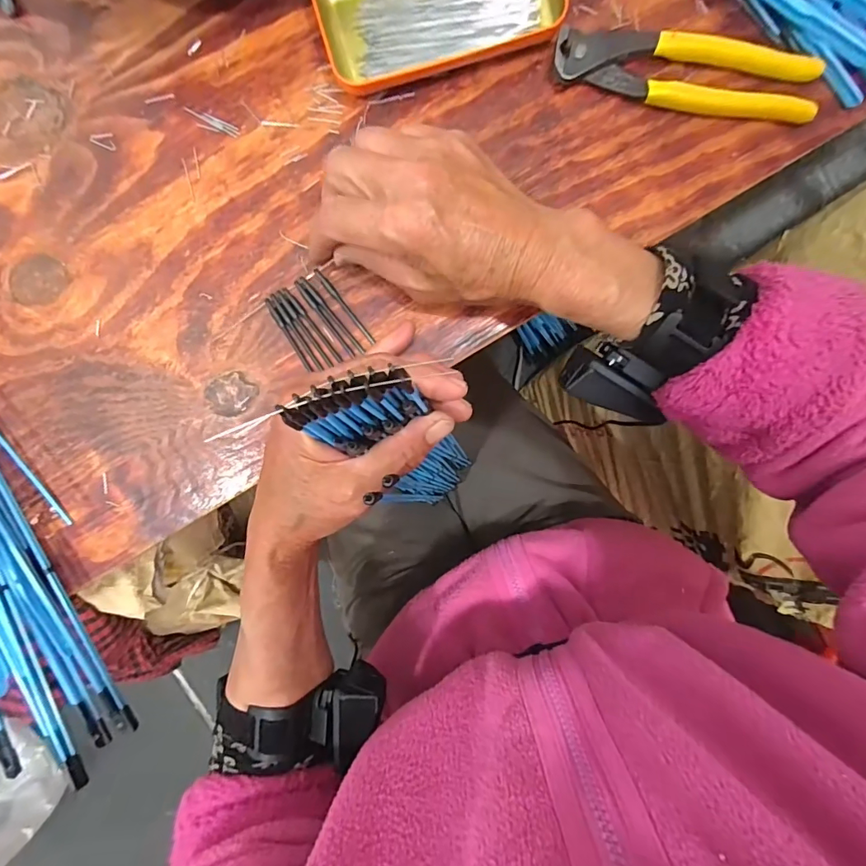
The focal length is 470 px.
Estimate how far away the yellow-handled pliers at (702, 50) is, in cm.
29.1
